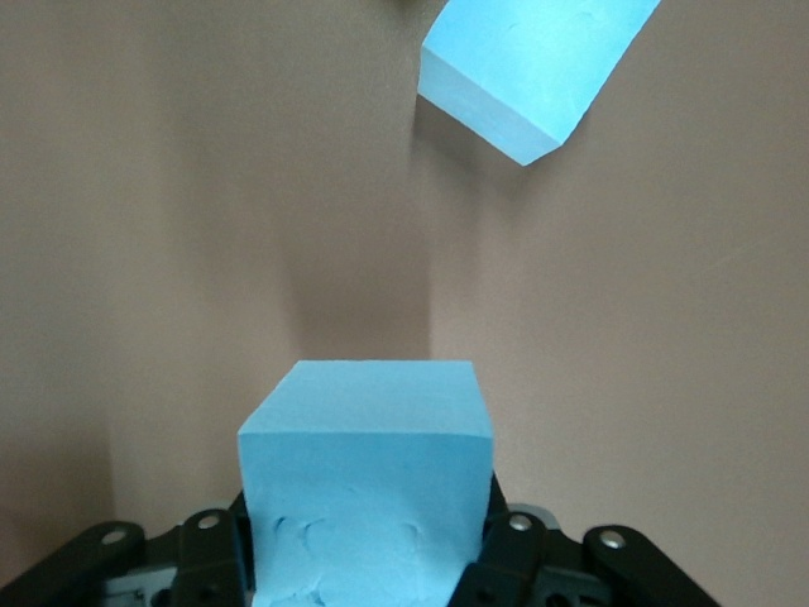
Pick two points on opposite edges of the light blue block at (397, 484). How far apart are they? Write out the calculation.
Physical span ≈ 5.8 cm
Edges: (244, 484), (489, 484)
Span in the image = 489 − 244 = 245 px
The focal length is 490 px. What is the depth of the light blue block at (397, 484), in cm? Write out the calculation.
Depth = focal length × physical span / span in the image = 490 × 5.8 / 245 = 11.6 cm
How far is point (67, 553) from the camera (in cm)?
10.2
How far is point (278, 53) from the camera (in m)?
0.222
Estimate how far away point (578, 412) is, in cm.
25.0
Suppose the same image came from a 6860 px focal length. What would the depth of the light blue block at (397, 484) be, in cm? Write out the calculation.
Depth = focal length × physical span / span in the image = 6860 × 5.8 / 245 = 162.4 cm
